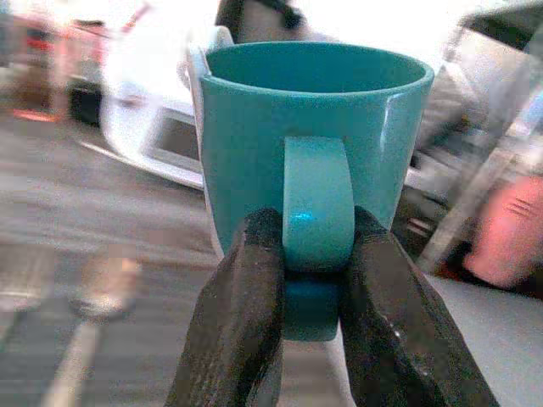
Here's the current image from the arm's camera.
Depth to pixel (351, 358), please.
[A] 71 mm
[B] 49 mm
A
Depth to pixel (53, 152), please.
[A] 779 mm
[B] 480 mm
B
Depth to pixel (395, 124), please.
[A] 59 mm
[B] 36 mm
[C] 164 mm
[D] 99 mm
D
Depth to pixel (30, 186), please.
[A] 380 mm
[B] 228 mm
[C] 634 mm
A
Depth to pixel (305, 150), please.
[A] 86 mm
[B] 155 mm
A
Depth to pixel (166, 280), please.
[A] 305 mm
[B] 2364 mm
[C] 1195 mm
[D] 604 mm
A
